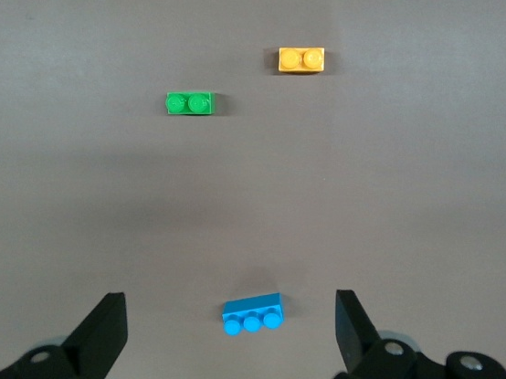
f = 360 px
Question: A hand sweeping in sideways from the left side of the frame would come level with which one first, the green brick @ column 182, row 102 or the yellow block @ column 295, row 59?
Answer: the green brick

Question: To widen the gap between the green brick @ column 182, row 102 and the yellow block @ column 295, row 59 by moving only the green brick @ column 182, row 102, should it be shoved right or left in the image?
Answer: left

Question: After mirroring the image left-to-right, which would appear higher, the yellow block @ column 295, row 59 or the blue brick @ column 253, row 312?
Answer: the yellow block

